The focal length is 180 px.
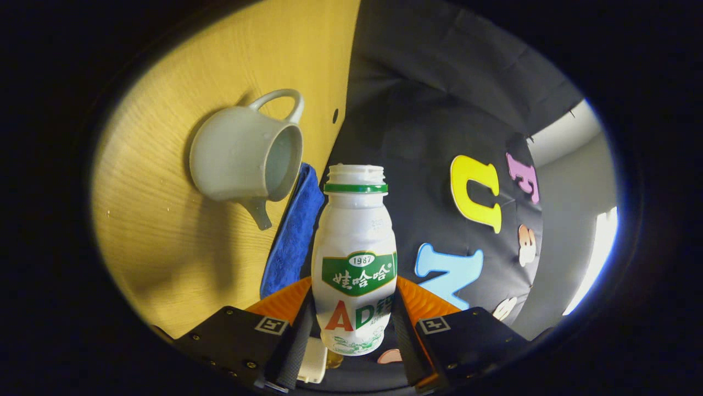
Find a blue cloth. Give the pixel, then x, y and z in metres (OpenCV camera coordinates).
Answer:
[291,231], at (-0.121, 0.067, 0.334)

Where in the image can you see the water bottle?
(355, 264)

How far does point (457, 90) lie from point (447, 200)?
56.7 cm

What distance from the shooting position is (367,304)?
0.09m

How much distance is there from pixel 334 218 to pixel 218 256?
17.3 cm

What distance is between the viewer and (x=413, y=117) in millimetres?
602

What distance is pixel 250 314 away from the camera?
0.200 feet

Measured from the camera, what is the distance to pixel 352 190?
0.306 feet

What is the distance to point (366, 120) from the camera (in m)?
0.62

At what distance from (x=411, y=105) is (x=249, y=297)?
2.737 ft

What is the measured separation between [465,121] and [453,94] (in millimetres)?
149

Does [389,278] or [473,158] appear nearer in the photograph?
[389,278]

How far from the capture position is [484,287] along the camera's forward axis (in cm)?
46.2

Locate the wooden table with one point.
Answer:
(165, 253)

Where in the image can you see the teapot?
(241, 157)

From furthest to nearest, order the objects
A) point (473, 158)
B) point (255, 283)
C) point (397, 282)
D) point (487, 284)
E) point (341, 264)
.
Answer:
1. point (473, 158)
2. point (487, 284)
3. point (255, 283)
4. point (397, 282)
5. point (341, 264)

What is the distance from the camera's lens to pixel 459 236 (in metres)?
0.51

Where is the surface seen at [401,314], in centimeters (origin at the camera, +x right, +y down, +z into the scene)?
(3.0, 7.8, 8.3)

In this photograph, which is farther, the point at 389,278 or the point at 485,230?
the point at 485,230

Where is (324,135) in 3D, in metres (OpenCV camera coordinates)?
(-0.086, -0.232, 0.499)

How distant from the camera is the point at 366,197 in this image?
9.5 cm
